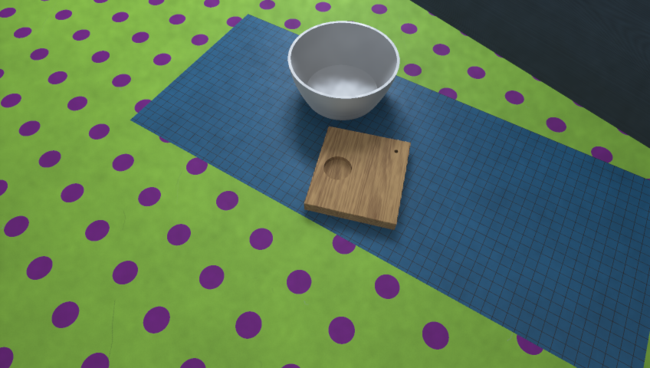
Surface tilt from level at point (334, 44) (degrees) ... 72
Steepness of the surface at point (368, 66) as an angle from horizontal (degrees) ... 67
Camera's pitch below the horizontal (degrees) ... 59
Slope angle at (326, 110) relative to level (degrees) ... 70
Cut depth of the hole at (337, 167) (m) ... 0.005
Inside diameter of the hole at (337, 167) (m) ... 0.029
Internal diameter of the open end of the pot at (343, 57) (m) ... 0.115
